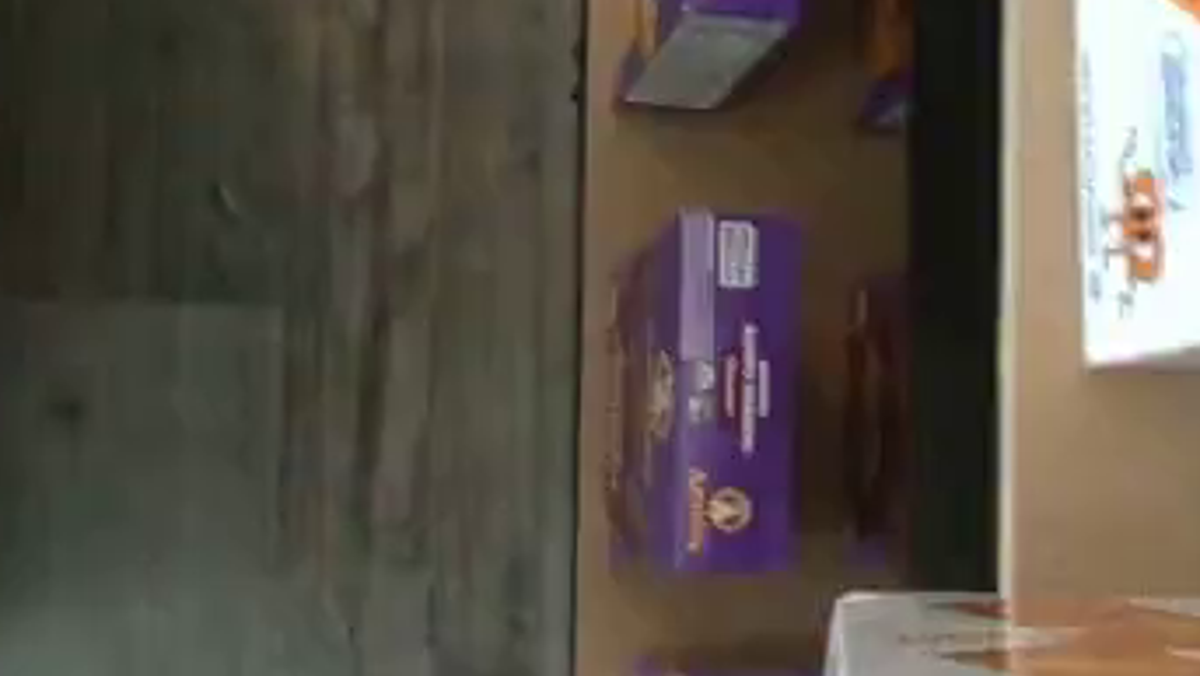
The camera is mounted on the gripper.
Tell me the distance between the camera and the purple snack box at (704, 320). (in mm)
roughly 800 mm
